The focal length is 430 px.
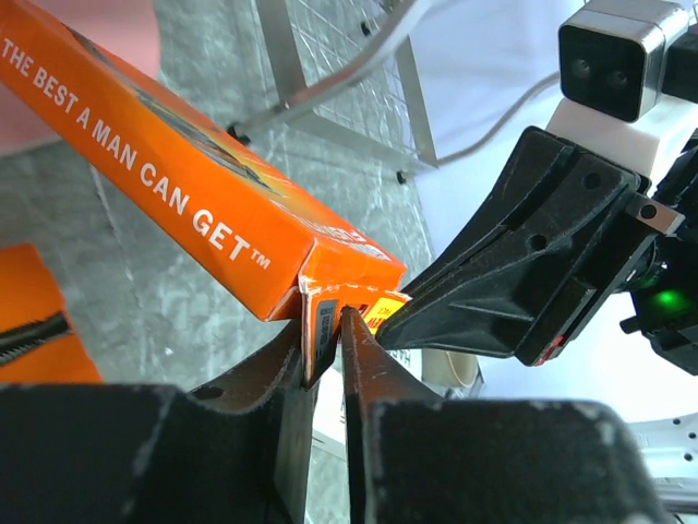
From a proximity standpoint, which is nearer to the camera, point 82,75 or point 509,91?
point 82,75

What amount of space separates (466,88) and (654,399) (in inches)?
24.89

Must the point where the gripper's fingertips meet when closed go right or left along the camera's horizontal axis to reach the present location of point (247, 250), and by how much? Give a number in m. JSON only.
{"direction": "left", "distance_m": 0.020}

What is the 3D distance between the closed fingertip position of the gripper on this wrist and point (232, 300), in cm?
21.0

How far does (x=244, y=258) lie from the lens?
11.0 cm

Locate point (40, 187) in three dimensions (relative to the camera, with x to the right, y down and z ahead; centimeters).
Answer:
(-17.1, -4.3, 23.6)

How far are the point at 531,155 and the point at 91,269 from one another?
24.8 cm

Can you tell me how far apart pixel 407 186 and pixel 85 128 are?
65.7 cm

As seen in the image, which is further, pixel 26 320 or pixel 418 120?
pixel 418 120

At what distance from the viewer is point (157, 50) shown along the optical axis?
289mm

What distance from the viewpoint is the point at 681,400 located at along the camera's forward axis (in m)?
0.712

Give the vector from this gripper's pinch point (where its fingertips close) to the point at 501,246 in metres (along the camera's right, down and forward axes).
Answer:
(0.073, -0.026, 0.036)

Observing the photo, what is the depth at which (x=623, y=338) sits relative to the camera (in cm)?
73.2

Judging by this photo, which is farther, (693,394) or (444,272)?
(693,394)

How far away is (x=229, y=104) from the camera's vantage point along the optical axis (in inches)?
15.28

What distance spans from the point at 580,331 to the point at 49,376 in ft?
0.844

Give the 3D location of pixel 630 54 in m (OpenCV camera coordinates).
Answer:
(0.110, -0.082, 0.164)

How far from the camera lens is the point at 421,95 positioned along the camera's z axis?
77.3cm

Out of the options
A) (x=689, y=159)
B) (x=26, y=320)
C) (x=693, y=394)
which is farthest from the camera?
(x=693, y=394)

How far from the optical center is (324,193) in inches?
19.56

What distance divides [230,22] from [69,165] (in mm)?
247

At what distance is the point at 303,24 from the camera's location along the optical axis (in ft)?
1.791

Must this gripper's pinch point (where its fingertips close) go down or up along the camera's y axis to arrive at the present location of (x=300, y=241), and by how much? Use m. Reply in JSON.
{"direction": "up", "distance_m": 0.023}

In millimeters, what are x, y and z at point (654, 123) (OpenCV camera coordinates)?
(129, -59, 176)

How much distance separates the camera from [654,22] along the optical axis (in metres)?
0.159

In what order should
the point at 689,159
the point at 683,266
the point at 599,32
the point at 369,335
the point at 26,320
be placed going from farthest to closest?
1. the point at 683,266
2. the point at 689,159
3. the point at 26,320
4. the point at 599,32
5. the point at 369,335

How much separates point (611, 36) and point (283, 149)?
33.0 cm
